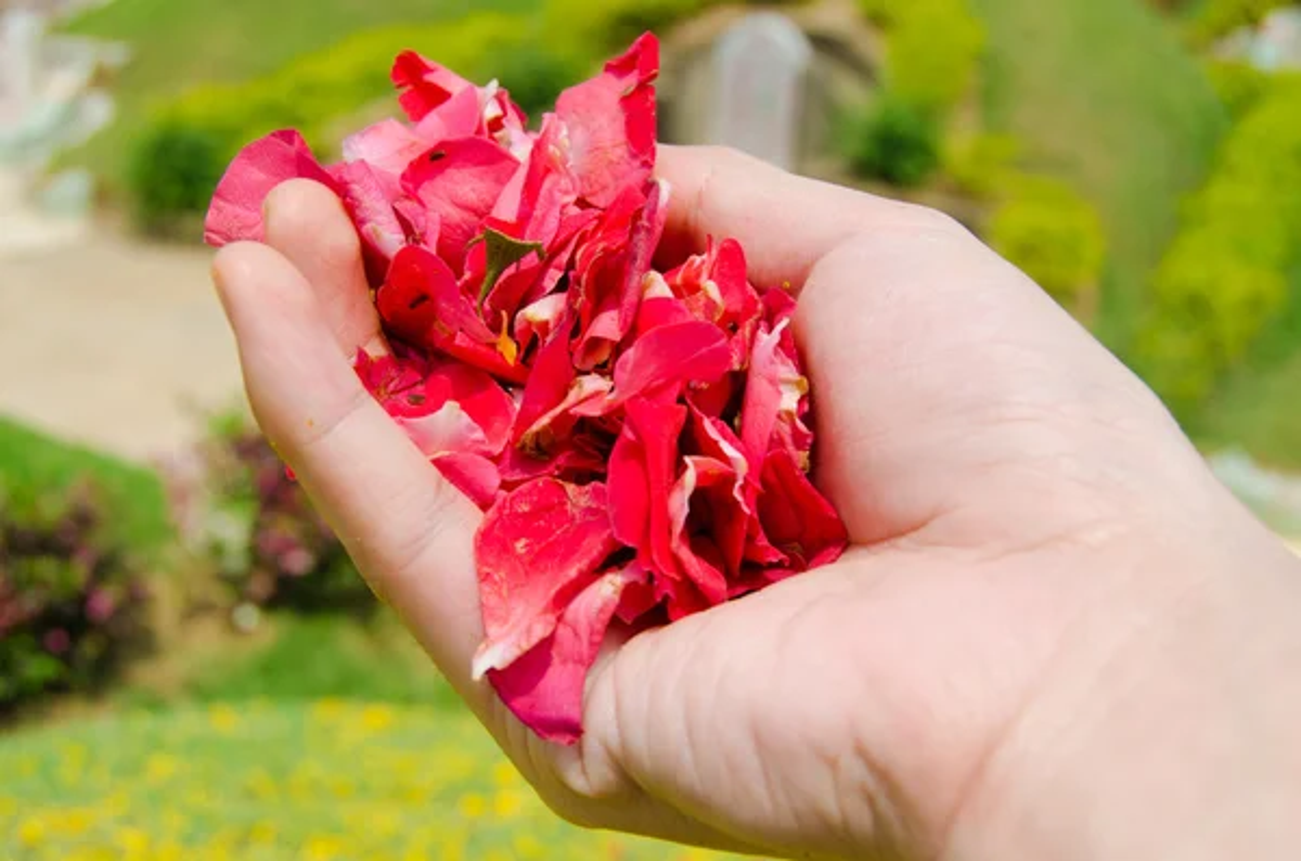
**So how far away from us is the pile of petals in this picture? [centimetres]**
31 centimeters

